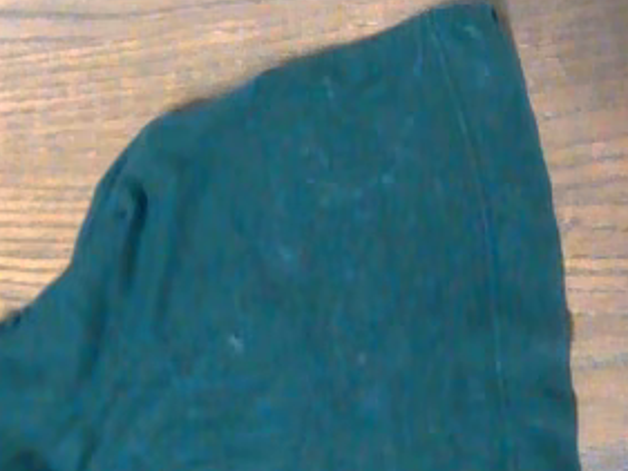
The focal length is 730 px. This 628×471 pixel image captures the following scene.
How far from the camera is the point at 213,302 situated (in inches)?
11.65

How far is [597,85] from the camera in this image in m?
0.27

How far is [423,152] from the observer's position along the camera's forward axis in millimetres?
280

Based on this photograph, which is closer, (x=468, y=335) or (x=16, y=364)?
(x=468, y=335)

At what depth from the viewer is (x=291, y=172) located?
29.3 cm

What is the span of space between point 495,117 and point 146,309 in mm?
157

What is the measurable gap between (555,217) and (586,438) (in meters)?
0.08

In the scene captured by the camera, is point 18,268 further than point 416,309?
Yes

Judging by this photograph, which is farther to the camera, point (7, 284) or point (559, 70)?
point (7, 284)

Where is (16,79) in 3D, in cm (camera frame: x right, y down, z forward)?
(-14.3, -7.5, 34.0)

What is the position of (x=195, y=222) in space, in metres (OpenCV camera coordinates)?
(-0.050, -0.005, 0.302)

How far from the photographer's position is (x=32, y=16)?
13.44 inches

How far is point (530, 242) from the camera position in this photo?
265 millimetres

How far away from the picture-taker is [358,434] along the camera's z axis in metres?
0.27

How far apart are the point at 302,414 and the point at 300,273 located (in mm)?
55

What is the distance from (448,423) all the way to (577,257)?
0.07 metres

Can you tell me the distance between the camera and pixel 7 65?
0.34m

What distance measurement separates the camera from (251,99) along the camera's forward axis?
30.1 centimetres

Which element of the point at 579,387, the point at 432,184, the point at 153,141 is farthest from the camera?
the point at 153,141

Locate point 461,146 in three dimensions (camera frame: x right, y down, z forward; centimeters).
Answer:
(5.3, -3.2, 27.6)

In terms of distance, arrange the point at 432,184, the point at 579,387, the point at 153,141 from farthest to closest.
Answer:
the point at 153,141
the point at 432,184
the point at 579,387

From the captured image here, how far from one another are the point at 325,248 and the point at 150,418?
10.3cm
